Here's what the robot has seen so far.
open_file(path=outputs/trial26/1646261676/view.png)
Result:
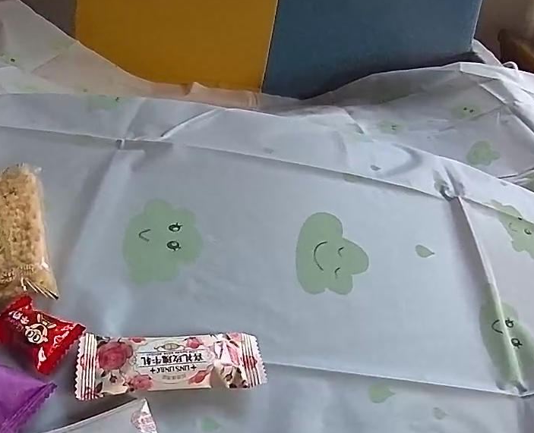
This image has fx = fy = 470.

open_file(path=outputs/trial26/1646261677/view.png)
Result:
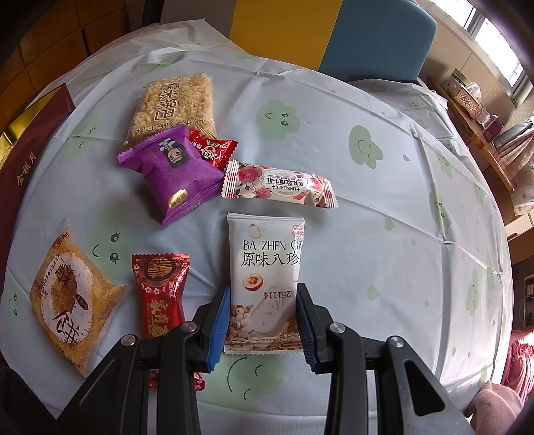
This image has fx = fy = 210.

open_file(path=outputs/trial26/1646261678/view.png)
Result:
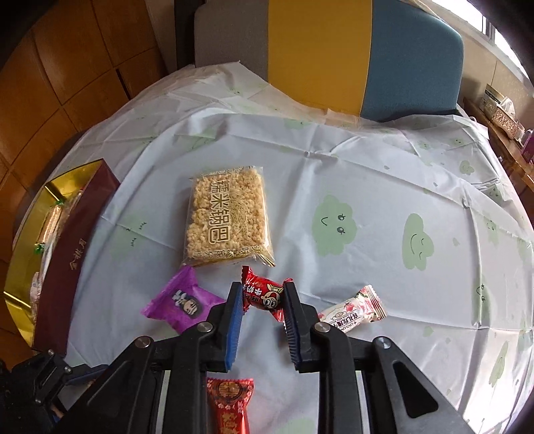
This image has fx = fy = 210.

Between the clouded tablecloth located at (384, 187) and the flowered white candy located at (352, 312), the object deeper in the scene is the clouded tablecloth.
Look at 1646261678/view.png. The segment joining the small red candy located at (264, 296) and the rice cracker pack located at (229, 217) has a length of 87 mm.
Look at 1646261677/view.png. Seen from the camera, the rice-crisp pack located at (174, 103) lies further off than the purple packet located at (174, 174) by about 31 mm.
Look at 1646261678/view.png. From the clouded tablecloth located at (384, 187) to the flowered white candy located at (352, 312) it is 153 mm.
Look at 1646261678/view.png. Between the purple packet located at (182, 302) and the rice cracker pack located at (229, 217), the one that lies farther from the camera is the rice cracker pack.
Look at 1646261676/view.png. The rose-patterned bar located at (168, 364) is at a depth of 186 mm.
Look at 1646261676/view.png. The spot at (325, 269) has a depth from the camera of 267 mm.
